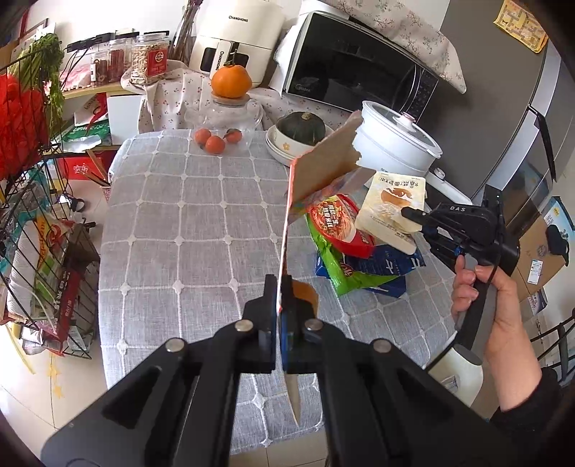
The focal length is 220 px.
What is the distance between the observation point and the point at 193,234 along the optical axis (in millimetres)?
293

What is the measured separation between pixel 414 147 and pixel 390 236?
0.804 ft

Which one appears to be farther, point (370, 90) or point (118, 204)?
point (370, 90)

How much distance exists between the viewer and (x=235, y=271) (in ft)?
0.907

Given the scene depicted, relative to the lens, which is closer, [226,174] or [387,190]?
[387,190]

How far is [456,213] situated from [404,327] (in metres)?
0.195

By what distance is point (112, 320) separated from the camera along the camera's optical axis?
18.0 cm

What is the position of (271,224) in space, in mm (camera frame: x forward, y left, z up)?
(351, 12, 3)

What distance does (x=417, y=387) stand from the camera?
0.044 metres

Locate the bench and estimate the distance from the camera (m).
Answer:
[187, 230], 0.294 m

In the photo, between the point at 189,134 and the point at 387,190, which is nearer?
the point at 387,190

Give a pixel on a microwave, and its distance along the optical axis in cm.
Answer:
[359,68], 44.0 cm

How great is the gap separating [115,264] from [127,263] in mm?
18

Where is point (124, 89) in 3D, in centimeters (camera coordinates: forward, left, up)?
(41.2, 42.8, 38.1)

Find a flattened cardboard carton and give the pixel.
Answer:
(323, 168)

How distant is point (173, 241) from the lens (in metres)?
0.274

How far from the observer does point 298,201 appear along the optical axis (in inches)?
5.05

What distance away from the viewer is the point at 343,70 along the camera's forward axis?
44.5 cm

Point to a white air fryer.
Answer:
(234,32)

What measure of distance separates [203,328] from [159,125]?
0.545 m

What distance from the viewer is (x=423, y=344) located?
26.4 cm
